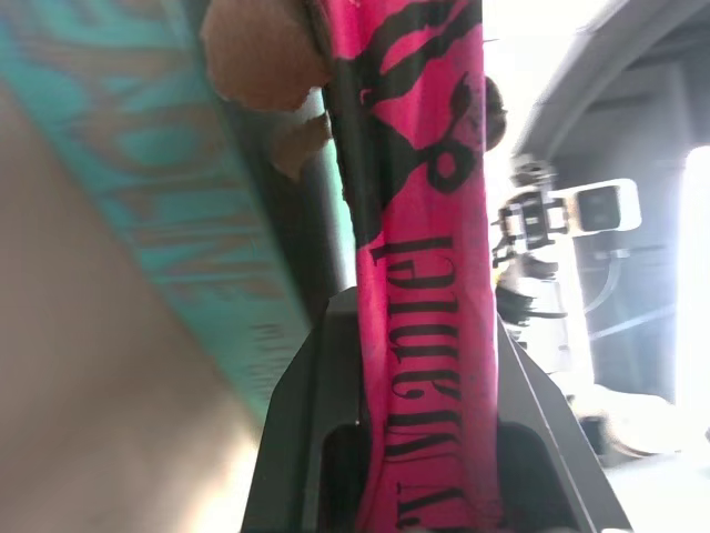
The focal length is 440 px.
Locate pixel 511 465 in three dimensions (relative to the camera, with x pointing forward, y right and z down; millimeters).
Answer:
(60, 22, 28)

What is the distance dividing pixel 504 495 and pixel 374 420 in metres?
0.02

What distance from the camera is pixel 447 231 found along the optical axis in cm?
5.8

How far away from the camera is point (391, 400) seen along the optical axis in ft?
0.20

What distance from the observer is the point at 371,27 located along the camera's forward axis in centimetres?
5.6

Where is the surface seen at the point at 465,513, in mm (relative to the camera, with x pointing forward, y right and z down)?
(62, 16, 35)

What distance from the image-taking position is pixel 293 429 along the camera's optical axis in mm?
61

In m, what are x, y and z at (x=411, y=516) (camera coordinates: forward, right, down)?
(0.062, 0.008, 0.036)

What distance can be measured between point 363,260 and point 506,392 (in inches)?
1.13

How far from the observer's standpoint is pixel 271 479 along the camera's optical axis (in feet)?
0.18

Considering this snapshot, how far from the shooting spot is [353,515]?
6.3 cm

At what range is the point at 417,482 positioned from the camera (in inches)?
2.43

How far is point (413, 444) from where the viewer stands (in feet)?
0.20

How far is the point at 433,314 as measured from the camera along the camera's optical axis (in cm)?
5.9

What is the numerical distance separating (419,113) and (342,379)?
0.04 m
